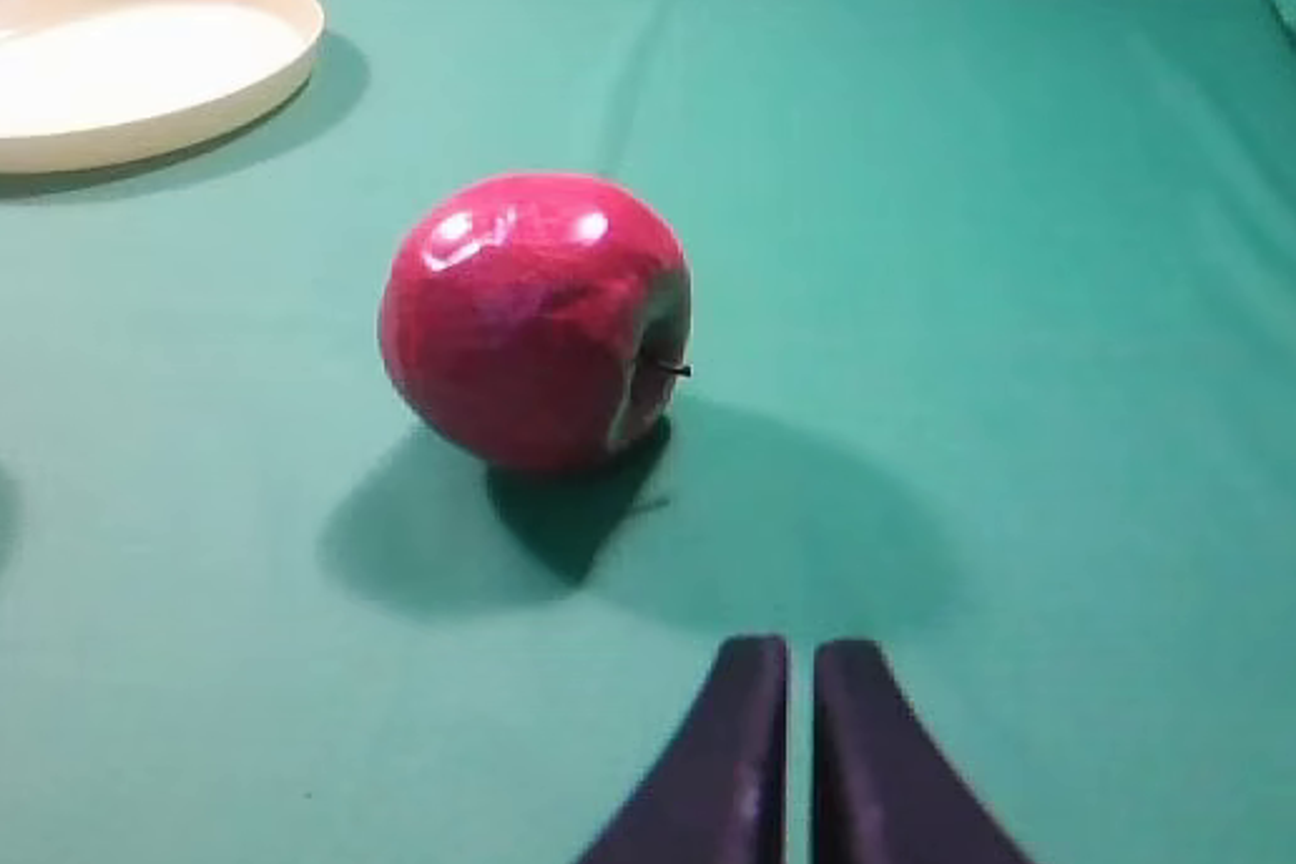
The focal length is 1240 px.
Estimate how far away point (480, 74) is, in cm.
57.4
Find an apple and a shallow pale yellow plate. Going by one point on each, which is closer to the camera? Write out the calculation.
Apple: pixel (538, 292), depth: about 30.1 cm
Shallow pale yellow plate: pixel (121, 66), depth: about 57.6 cm
Comparison: 30.1 < 57.6
Closer to the camera: apple
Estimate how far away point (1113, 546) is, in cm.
32.8
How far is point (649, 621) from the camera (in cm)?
31.0
